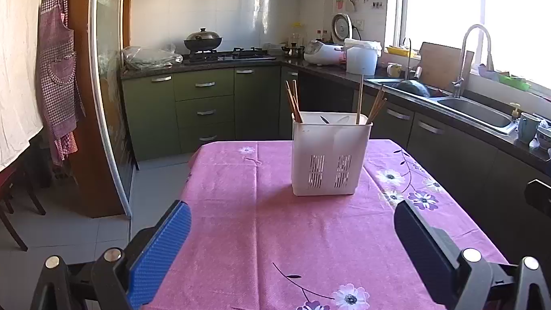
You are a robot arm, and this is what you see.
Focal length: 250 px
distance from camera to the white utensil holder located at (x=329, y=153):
44.8 centimeters
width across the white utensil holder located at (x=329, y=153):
13.8 centimeters
